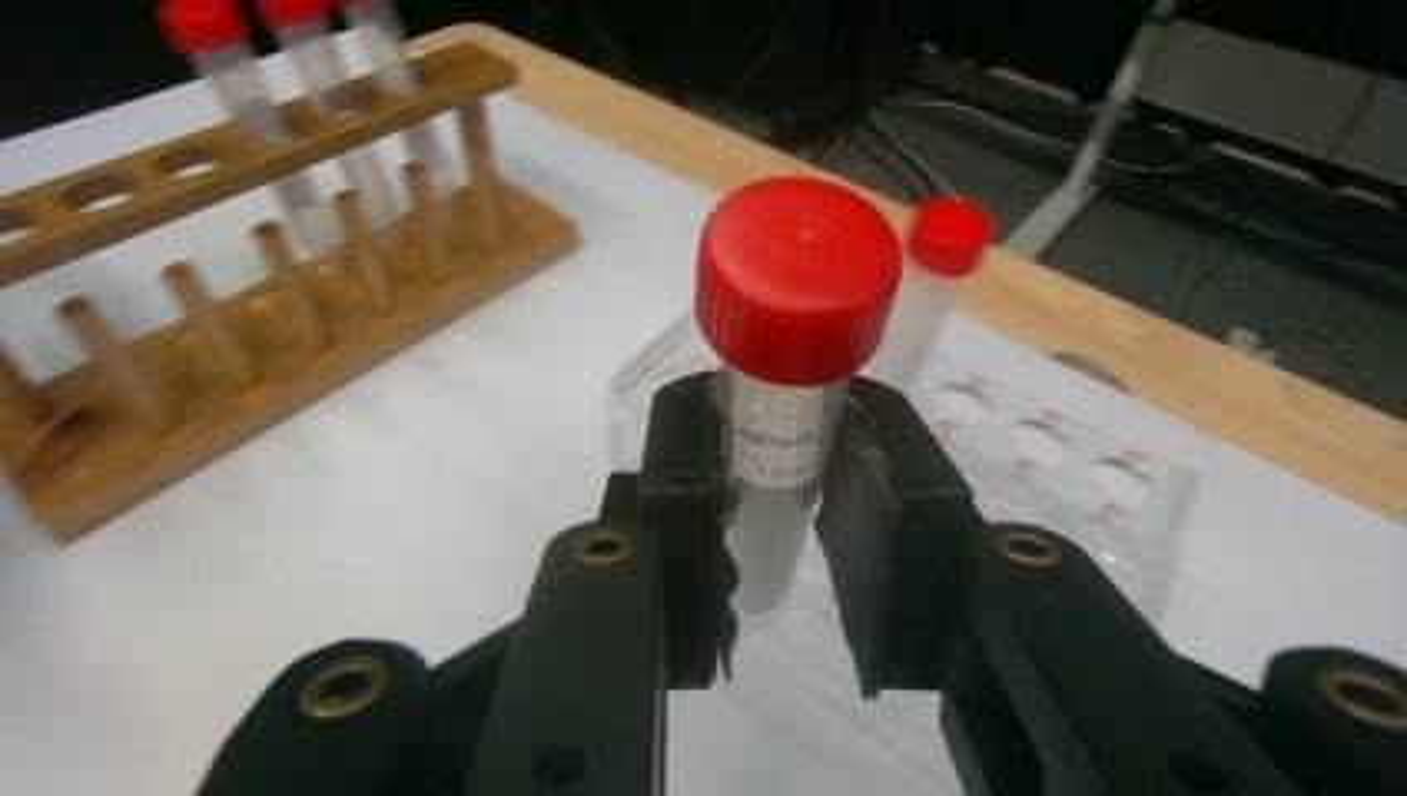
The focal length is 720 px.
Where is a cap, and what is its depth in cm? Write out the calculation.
Location: (798, 243)
Opposite edges: (782, 384), (811, 181)
Size in the image = √((811 − 782)² + (384 − 181)²) = 205 px
Real size ≈ 1.9 cm
Distance from the camera = focal length × real size / size in the image = 720 × 1.9 / 205 = 6.7 cm
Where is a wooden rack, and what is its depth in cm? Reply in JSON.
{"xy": [134, 419], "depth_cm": 26.6}
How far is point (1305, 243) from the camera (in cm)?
151.2
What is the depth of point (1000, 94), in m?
1.90
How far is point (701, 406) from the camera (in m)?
0.09
